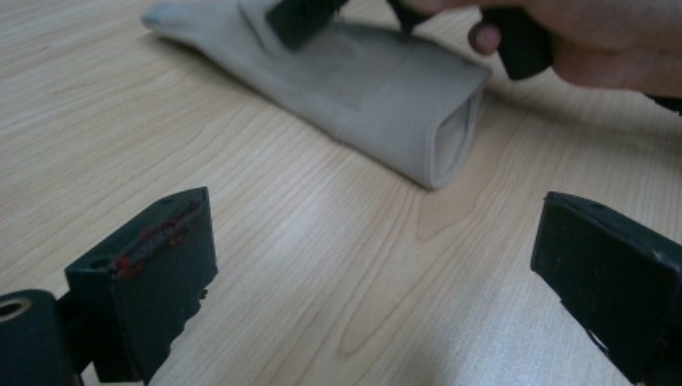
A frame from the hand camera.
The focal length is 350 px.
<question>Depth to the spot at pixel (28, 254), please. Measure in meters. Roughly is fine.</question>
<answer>0.14 meters.</answer>
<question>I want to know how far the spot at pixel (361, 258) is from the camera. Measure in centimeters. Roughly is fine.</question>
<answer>14 centimeters.</answer>
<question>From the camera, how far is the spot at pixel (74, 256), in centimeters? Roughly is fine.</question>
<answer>14 centimeters.</answer>
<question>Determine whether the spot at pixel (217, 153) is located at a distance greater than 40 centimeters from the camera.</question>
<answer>No.</answer>
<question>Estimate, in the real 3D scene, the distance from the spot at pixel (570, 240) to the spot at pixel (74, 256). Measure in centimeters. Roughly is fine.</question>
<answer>17 centimeters.</answer>
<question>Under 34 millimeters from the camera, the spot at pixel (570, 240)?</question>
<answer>No.</answer>
